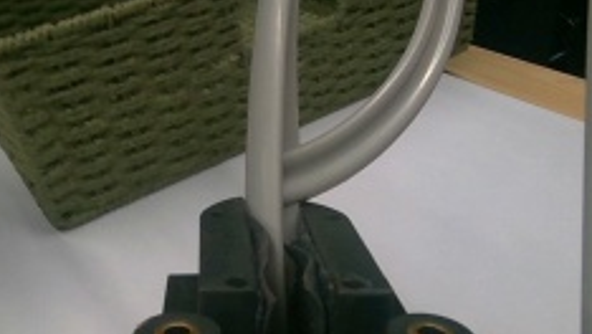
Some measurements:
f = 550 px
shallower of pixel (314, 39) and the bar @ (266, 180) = the bar @ (266, 180)
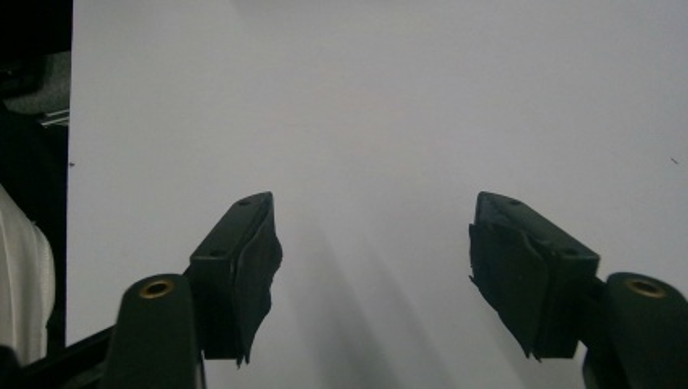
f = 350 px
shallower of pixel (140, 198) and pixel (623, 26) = pixel (140, 198)
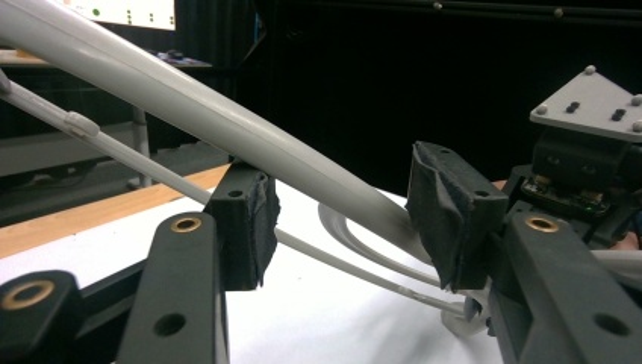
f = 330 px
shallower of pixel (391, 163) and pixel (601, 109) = pixel (601, 109)
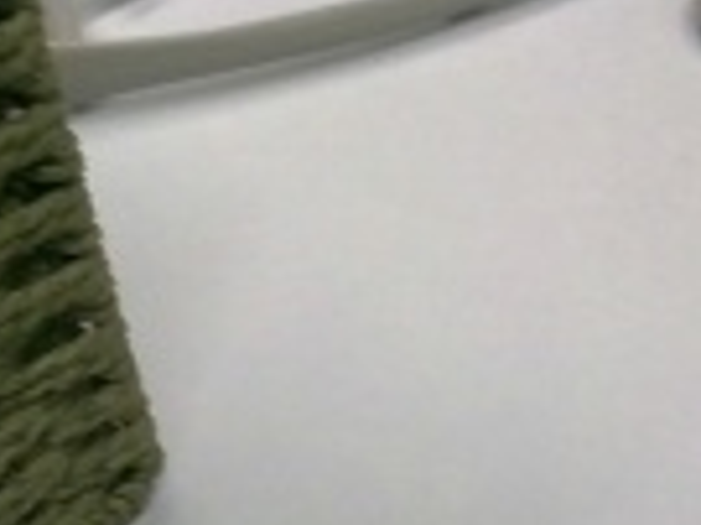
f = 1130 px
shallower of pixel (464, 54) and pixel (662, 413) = pixel (662, 413)
